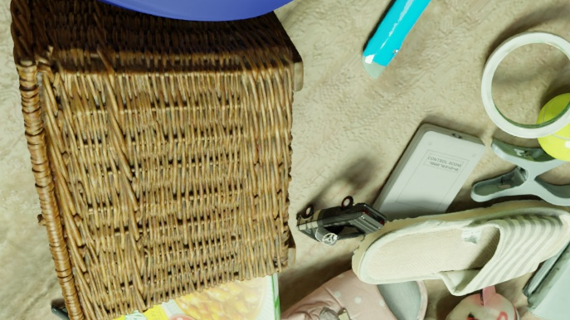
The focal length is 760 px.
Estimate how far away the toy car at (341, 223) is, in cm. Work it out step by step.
Endpoints: (298, 230), (379, 211)
Real span ≈ 8.1 cm
Apparent span = √((379 - 298)² + (230 - 211)²) = 83 px
Distance = focal length × real span / apparent span = 760 × 8.1 / 83 = 74.2 cm
